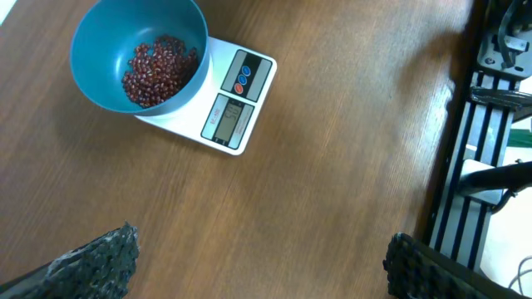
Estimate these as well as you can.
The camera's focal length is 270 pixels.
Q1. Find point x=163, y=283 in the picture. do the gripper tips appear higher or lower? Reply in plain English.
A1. The gripper tips are higher in the picture.

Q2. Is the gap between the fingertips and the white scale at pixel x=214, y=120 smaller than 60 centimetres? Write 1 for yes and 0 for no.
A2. 1

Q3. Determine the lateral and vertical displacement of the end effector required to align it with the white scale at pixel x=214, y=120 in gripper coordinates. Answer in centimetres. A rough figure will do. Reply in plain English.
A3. To line the gripper up with the white scale at pixel x=214, y=120 in its own frame, it should move 7 centimetres left and 6 centimetres down.

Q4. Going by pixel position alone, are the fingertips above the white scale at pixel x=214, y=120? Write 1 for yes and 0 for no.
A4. 0.

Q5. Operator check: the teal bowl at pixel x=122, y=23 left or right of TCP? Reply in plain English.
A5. With respect to the fingers, the teal bowl at pixel x=122, y=23 is located on the left.

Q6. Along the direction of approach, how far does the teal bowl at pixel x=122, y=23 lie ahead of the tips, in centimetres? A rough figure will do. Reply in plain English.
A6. Along where the gripper points, the separation between its tips and the teal bowl at pixel x=122, y=23 is 33 centimetres.

